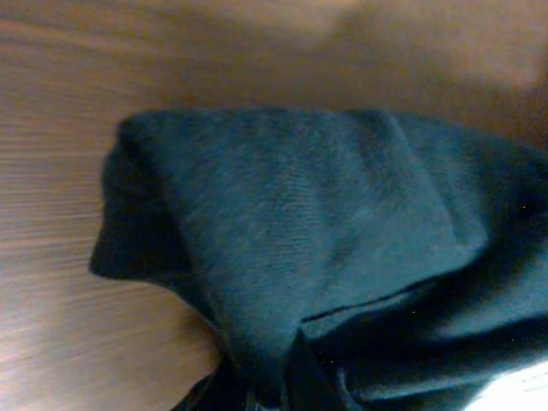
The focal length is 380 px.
> So how far away from us is point <381, 383> in this picture (centimetres)? Spell it out.
Twelve centimetres.
> Is point <505, 266> nearer to the camera than point <154, 316>, or the other way round?
Point <154, 316>.
> What's the range from the camera to point <347, 349> (centimetres)? Spell it out.
Twelve centimetres.
> How far from the camera would you say point <423, 254> is (centimetres)? Spell it out.
Eleven centimetres.
> What depth does the camera see point <471, 62> at (centimetres)? Spell it out.
Twelve centimetres.
> How far away does point <148, 270> sit from the point where this was shot (centimetres)? Spell it out.
Nine centimetres.
> Give an estimate of the distance between point <423, 254> and point <505, 266>. (in centimetres) Spell it out.
Four centimetres.
